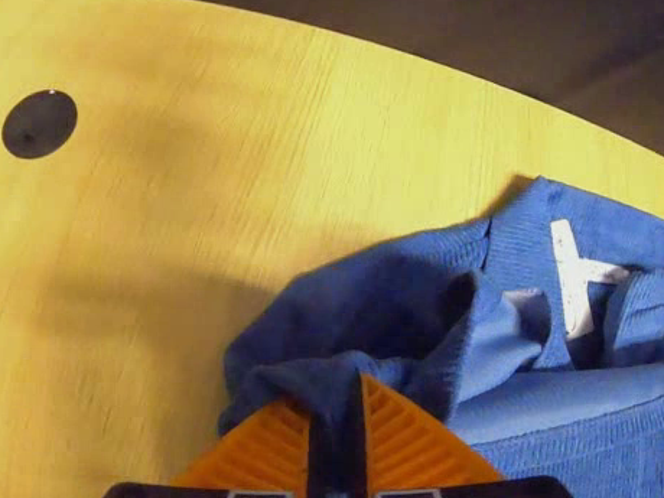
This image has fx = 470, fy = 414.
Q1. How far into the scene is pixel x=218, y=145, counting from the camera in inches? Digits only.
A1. 11.2

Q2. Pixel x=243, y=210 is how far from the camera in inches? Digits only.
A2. 11.0

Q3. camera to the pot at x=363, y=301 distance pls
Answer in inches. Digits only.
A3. not in view

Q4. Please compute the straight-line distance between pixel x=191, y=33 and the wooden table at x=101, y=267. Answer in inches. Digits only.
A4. 7.9

